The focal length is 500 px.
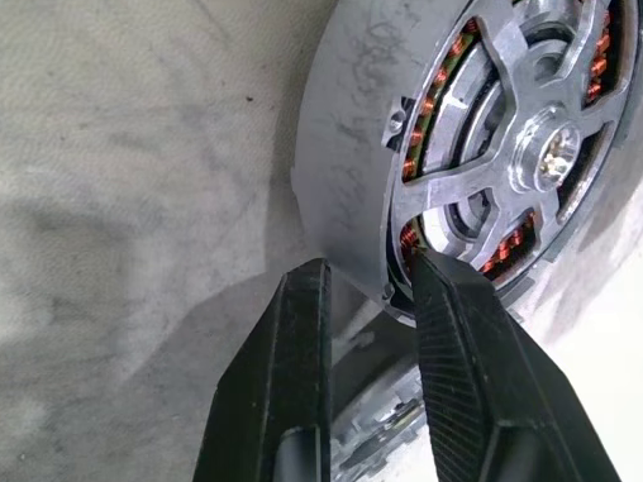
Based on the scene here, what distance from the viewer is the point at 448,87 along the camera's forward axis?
0.297 ft

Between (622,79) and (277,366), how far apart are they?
0.381ft

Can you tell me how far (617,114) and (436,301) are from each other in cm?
9.3

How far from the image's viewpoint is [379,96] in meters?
0.075

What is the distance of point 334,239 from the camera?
0.091 metres

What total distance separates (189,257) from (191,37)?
0.038 meters

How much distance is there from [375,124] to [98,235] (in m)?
0.046

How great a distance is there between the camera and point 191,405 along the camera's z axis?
0.108m

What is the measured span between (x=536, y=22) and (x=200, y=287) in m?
0.081

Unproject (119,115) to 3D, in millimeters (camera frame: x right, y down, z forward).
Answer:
(-29, -18, 72)

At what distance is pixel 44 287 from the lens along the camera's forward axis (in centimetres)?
7.6

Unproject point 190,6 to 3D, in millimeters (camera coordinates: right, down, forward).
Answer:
(-19, -34, 72)

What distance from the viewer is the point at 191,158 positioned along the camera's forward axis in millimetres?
83

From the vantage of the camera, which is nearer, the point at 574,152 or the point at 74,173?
the point at 74,173

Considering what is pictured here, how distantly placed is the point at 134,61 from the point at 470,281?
60 mm

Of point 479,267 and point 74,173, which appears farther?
point 479,267

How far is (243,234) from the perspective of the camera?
0.323 feet

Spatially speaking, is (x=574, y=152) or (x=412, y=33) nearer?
(x=412, y=33)

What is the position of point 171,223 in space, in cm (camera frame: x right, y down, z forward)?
(-2.6, -0.3, 8.6)

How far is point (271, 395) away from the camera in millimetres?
64

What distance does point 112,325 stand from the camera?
8.7cm
